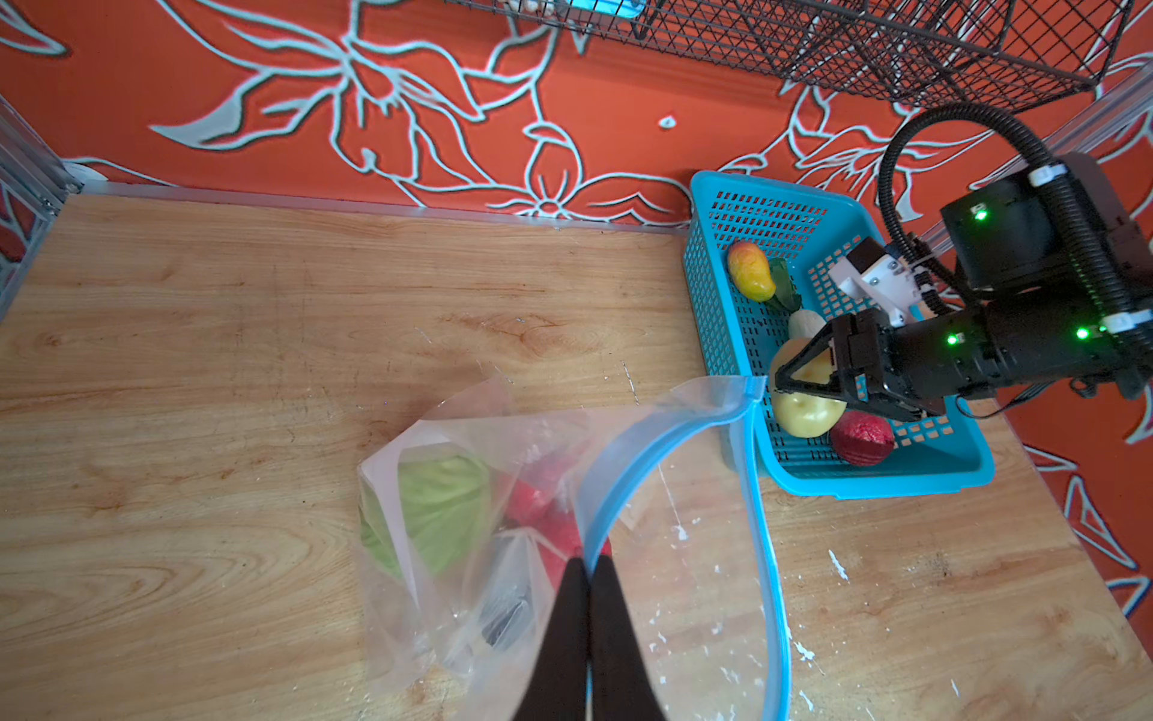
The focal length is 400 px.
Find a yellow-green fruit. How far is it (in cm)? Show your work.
Location: (750, 274)
Edges: (741, 241), (759, 301)
Apparent size = sqrt((759 - 741)**2 + (301 - 241)**2) = 63 px
Physical size ~ 7.9 cm
Depth = focal length * physical size / apparent size = 400 * 7.9 / 63 = 50.2 cm
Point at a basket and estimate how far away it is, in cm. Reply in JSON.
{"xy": [806, 226], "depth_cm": 54.7}
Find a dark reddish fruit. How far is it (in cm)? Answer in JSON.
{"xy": [862, 434], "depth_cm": 44.5}
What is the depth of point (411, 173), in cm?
47.6
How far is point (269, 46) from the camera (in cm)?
35.2
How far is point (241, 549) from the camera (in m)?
0.31
